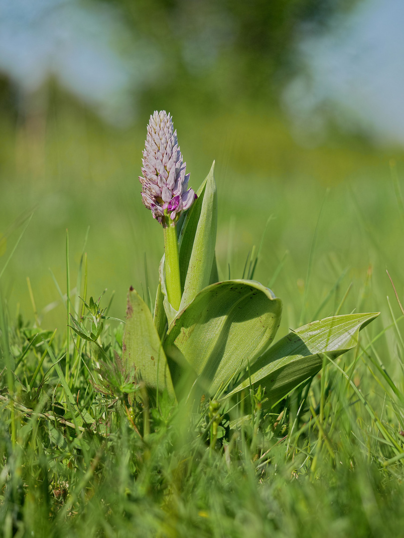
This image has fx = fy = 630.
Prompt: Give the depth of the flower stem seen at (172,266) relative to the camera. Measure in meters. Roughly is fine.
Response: about 0.30 metres

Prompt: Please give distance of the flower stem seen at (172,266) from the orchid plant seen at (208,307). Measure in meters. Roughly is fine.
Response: about 0.03 metres

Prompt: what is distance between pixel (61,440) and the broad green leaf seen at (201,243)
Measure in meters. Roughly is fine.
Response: about 0.11 metres

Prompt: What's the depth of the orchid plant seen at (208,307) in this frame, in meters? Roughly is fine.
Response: about 0.28 metres

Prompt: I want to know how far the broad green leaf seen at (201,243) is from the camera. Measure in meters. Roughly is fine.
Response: about 0.29 metres

